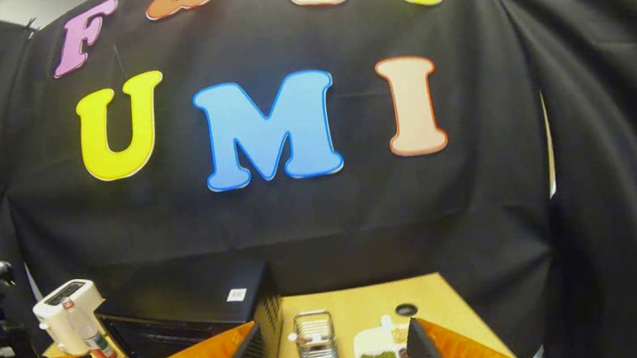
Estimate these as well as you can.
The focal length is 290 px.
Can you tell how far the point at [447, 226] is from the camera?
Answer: about 720 mm
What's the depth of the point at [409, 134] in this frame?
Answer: about 707 mm
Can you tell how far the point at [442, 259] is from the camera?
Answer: about 726 mm
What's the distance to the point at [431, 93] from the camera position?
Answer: about 698 mm
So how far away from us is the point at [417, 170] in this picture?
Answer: about 712 mm
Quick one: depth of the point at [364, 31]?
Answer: about 684 mm
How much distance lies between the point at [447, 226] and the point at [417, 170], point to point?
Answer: about 199 mm
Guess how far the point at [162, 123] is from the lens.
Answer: about 672 mm
